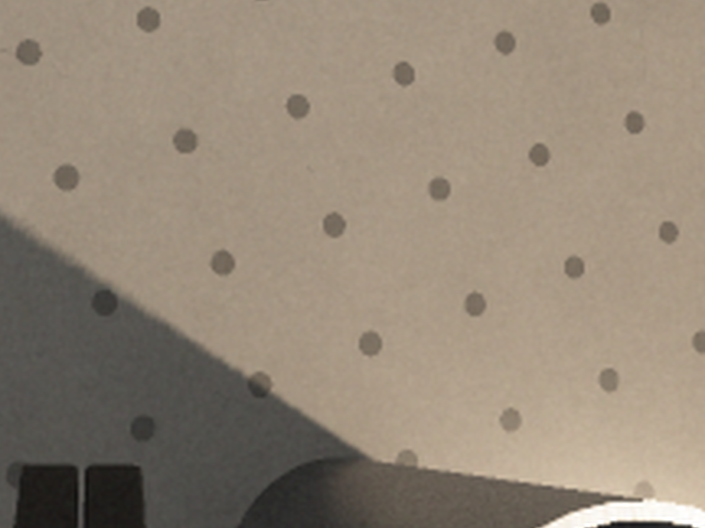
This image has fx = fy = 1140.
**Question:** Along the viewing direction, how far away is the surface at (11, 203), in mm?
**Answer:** 270 millimetres

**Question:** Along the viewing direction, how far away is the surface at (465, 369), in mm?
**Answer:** 327 millimetres

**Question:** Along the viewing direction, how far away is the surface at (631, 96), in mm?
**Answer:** 350 millimetres

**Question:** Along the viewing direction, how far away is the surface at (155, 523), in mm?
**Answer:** 289 millimetres

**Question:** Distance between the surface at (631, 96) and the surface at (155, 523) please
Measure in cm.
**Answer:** 18.2 centimetres

